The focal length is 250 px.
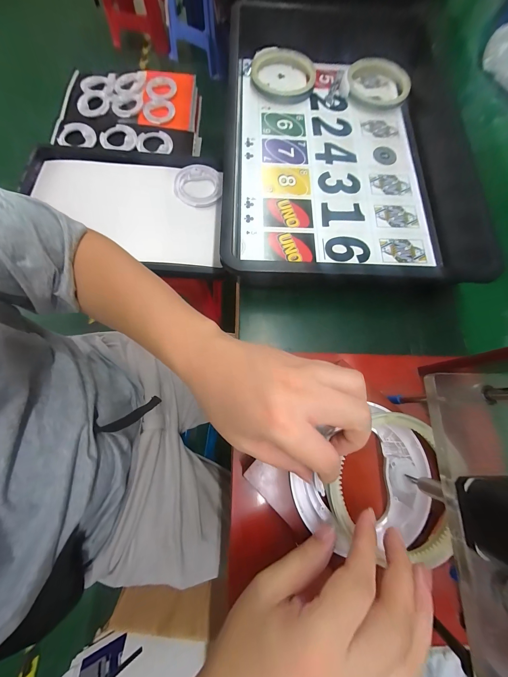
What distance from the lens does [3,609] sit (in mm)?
238

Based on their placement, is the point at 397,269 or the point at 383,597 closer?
the point at 383,597

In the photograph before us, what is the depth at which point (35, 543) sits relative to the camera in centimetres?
26.9

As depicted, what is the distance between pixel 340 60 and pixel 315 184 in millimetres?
351

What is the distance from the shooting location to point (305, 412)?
172mm

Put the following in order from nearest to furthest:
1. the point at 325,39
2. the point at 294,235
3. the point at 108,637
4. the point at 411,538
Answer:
the point at 411,538 < the point at 294,235 < the point at 325,39 < the point at 108,637

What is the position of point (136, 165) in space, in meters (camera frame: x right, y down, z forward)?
(-0.334, -0.489, 0.707)

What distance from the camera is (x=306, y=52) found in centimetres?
52.1

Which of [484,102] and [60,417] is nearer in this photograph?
[60,417]

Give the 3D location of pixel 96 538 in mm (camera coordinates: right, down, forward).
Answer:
(-227, 288, 359)

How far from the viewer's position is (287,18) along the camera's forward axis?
0.476m

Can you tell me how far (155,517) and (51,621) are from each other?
146 millimetres

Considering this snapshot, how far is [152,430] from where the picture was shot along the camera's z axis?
0.410 m

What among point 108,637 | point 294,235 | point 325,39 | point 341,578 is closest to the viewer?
point 341,578

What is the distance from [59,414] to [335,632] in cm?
33.8

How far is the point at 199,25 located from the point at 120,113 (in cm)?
83.6

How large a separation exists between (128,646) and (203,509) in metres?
0.487

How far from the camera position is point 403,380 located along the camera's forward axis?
0.933 feet

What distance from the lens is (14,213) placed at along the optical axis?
8.35 inches

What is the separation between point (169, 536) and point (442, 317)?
0.558m

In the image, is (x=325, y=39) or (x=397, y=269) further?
(x=325, y=39)

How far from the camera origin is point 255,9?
45.0cm

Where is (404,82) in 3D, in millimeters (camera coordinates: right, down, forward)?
(290, -494, 481)
